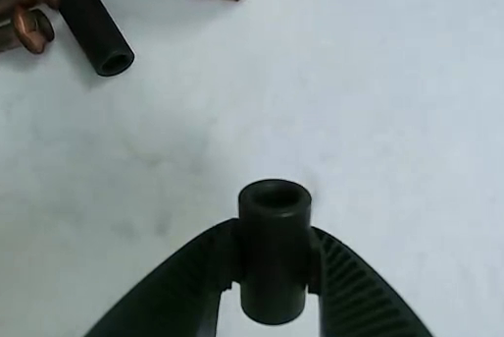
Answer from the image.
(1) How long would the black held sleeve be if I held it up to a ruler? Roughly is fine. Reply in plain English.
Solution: About 4 centimeters.
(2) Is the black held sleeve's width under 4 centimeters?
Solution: yes
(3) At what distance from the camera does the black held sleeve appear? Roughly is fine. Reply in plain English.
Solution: Approximately 12 centimeters.
